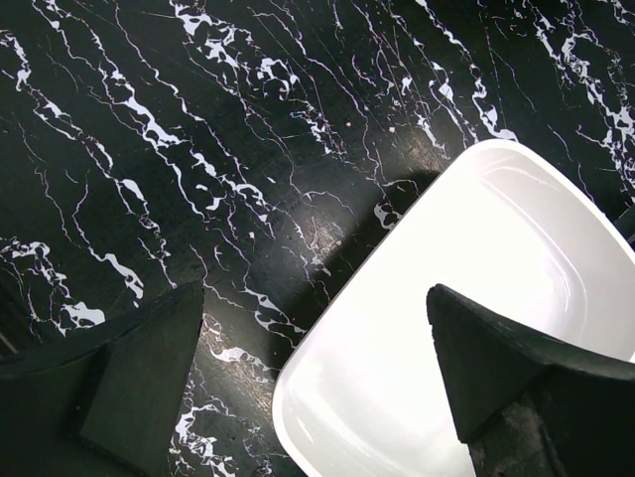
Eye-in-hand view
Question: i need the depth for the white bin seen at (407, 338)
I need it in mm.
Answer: Looks like 417 millimeters.

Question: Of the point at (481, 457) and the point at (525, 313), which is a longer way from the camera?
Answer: It would be the point at (525, 313).

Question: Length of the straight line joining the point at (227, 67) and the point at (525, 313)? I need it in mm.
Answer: About 423 millimeters apart.

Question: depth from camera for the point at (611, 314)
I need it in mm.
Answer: The point at (611, 314) sits about 418 millimeters away.

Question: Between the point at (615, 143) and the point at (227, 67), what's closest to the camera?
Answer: It's the point at (227, 67).

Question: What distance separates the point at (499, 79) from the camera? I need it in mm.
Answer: Estimated at 446 millimeters.

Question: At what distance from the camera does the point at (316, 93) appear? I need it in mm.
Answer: Roughly 406 millimeters.

